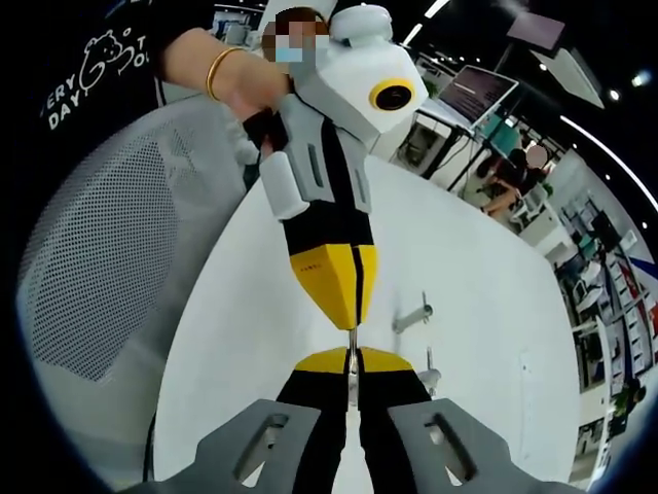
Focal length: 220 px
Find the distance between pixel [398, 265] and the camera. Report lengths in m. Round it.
0.32 metres or so.
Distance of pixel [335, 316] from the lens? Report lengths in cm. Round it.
That's 11 centimetres.
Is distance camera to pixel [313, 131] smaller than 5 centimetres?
No
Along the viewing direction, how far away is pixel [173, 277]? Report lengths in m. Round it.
Roughly 0.22 metres from the viewpoint.
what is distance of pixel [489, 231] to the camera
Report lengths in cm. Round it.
Maybe 53 centimetres.
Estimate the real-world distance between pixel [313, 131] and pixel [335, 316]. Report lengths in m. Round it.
Straight line: 0.10 metres.
